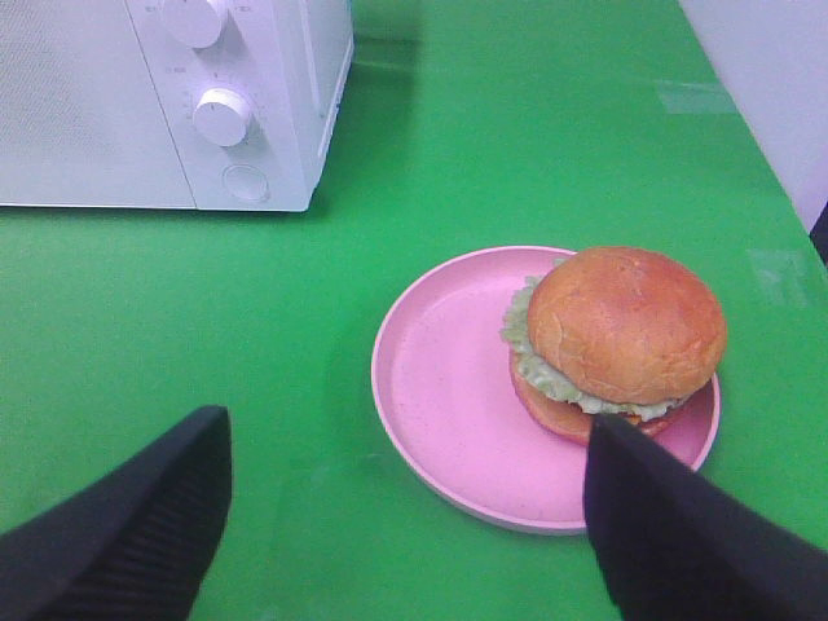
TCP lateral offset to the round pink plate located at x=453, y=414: 30 mm right
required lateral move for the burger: right
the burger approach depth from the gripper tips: 199 mm
